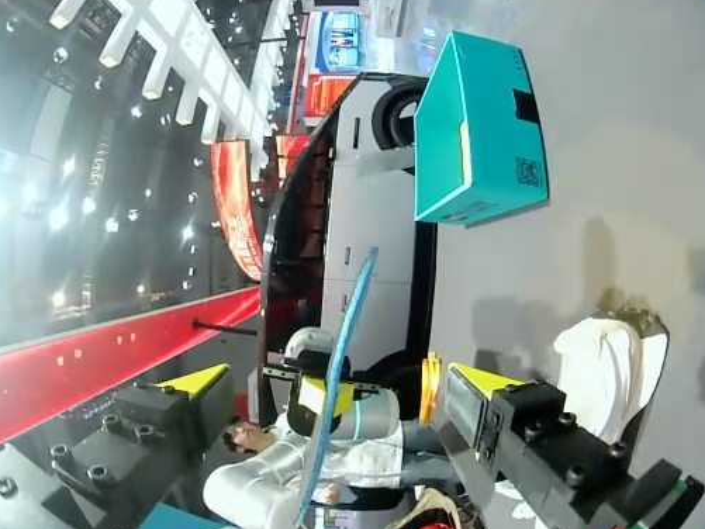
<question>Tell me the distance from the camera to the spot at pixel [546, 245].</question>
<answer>39cm</answer>
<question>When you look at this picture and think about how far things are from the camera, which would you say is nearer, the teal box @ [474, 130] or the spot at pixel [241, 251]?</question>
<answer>The teal box @ [474, 130]</answer>
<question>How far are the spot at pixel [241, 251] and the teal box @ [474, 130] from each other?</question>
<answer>704cm</answer>
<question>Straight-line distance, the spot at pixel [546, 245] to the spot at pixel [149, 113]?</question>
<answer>720cm</answer>
